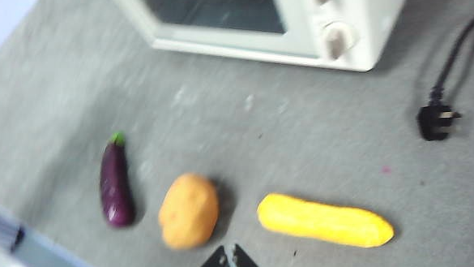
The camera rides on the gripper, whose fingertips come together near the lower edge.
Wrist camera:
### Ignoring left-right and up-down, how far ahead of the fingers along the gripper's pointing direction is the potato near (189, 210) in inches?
9.6 inches

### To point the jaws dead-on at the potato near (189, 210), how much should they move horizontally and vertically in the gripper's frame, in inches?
left 1.7 inches, down 3.9 inches

